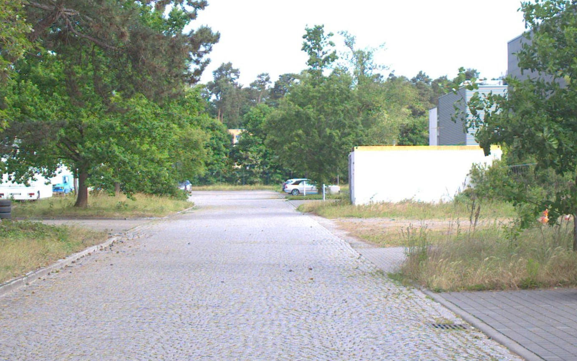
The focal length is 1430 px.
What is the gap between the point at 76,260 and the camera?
89.0ft

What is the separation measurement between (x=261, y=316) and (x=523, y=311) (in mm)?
3394

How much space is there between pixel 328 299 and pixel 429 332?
3877 mm

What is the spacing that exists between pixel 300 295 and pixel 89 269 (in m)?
7.38

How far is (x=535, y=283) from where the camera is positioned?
66.8ft

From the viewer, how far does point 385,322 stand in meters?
16.2

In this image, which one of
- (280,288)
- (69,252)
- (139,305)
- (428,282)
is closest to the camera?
(139,305)

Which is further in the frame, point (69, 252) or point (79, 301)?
point (69, 252)

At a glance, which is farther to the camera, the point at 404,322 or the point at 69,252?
the point at 69,252

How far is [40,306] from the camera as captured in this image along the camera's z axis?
18322mm

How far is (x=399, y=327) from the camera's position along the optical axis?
610 inches

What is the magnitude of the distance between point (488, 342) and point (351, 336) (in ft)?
4.53

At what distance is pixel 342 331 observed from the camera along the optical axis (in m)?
14.9

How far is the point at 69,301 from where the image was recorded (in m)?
18.9

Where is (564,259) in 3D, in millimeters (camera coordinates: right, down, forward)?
(3957, 1127, 20539)

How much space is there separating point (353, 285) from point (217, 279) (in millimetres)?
2305

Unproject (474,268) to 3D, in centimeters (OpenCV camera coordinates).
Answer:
(274, 128, 2102)

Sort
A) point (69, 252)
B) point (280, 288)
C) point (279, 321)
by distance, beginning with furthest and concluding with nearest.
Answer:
point (69, 252) > point (280, 288) > point (279, 321)

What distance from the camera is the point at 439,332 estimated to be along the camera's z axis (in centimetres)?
1504

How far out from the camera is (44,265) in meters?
24.0

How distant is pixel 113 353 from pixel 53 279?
1093 centimetres

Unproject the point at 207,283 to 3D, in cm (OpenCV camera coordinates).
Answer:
(-122, 154, 2139)
